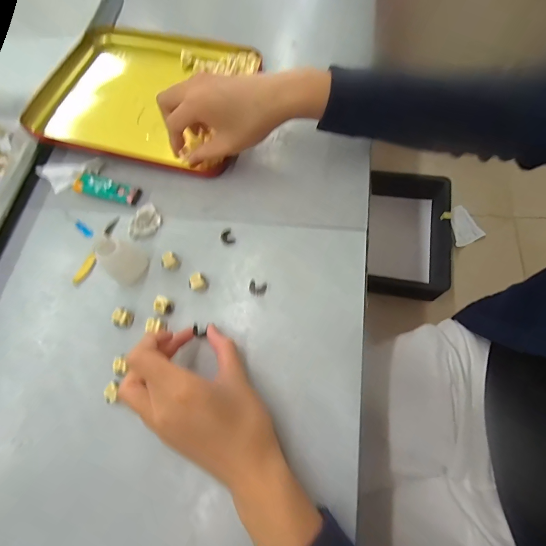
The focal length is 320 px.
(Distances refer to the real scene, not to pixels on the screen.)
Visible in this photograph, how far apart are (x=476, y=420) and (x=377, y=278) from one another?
25.52 inches

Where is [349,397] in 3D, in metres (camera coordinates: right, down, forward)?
(0.062, 0.101, 0.264)

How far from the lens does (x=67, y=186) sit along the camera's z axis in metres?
0.375

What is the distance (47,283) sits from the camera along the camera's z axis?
329 mm

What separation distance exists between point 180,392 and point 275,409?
0.290 ft

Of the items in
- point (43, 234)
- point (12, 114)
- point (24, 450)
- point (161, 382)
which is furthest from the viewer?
point (12, 114)

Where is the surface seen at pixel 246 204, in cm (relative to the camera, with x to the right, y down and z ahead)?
(-2.9, -7.4, 35.0)

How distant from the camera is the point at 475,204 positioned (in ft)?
3.605

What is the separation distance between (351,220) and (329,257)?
0.150 ft

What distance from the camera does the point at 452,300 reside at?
1.014 m

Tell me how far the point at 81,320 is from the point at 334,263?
0.830 feet

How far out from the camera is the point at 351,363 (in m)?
0.276

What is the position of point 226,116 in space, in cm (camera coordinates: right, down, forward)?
(-4.2, -14.1, 29.0)

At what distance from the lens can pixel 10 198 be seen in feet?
1.181

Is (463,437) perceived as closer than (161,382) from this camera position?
No

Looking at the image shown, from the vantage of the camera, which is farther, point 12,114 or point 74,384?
point 12,114

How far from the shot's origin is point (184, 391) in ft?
0.704

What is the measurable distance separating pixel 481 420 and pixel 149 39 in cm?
62.1

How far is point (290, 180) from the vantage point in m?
0.366

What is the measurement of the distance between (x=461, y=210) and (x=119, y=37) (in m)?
1.092

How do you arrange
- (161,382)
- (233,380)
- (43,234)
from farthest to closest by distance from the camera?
1. (43,234)
2. (233,380)
3. (161,382)

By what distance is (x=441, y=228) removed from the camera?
1.058 m

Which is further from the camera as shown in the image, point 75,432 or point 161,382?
point 75,432
